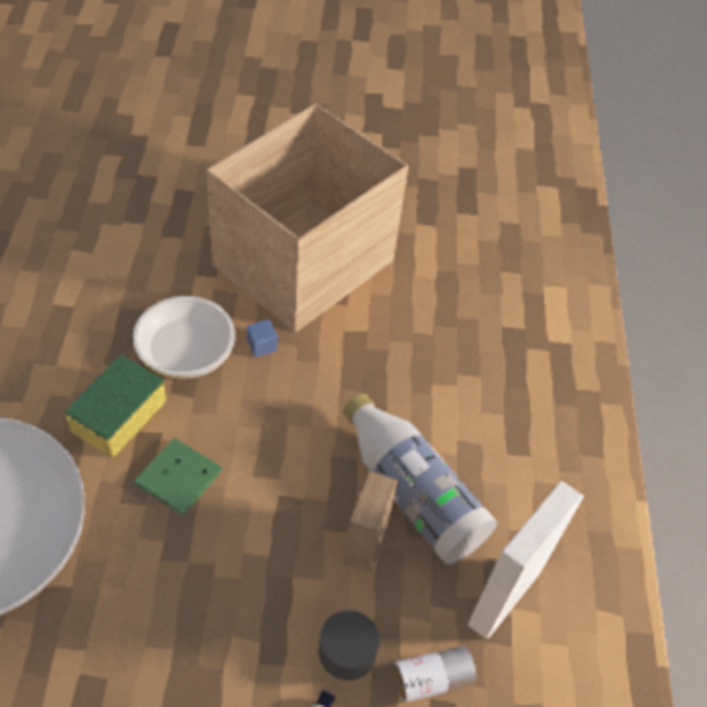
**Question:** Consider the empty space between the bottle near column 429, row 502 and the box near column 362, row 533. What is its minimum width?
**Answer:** roughly 0.012 m

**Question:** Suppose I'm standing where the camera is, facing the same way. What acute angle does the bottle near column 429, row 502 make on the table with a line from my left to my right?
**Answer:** roughly 54 deg

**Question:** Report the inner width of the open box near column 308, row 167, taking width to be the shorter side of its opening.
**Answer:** roughly 0.132 m

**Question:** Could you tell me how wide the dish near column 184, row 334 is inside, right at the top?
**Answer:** roughly 0.098 m

